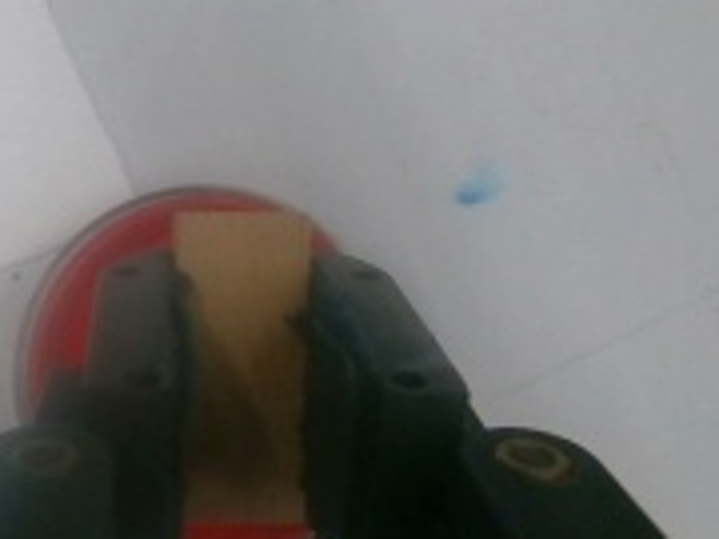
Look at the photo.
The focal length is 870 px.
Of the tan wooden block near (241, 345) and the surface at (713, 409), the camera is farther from the surface at (713, 409).
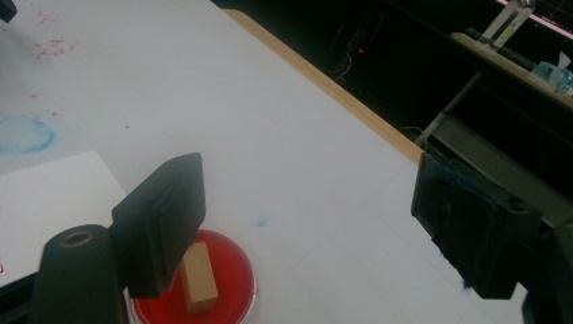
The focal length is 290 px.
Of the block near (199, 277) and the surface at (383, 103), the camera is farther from the surface at (383, 103).
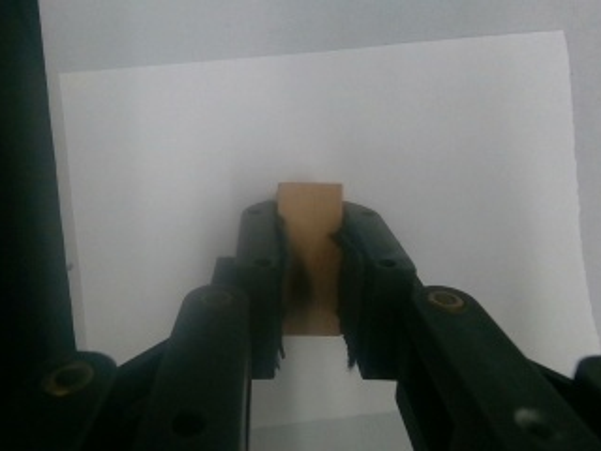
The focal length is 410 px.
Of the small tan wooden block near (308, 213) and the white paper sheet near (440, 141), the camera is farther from the white paper sheet.
